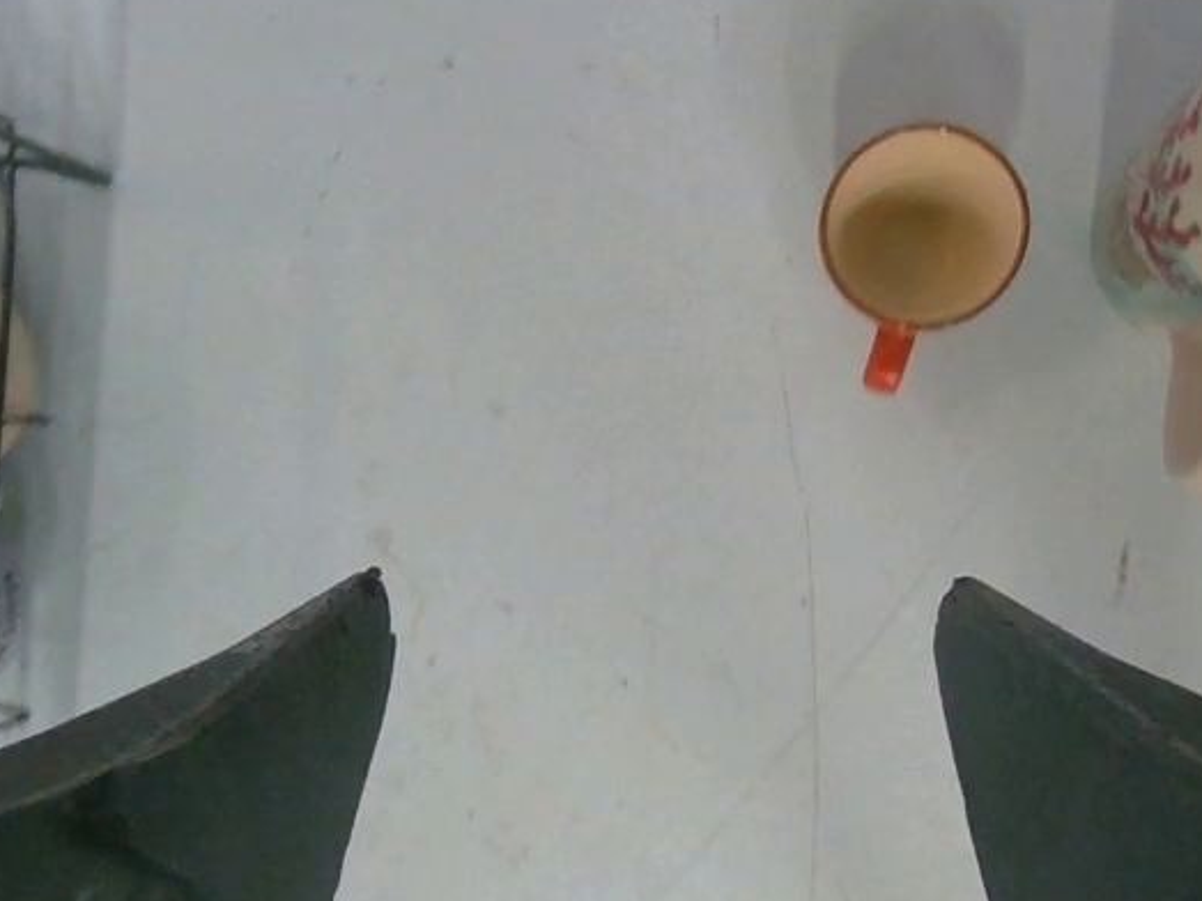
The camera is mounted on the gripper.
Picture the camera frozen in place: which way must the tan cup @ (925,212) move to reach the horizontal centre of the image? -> left
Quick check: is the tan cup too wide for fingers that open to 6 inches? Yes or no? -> no
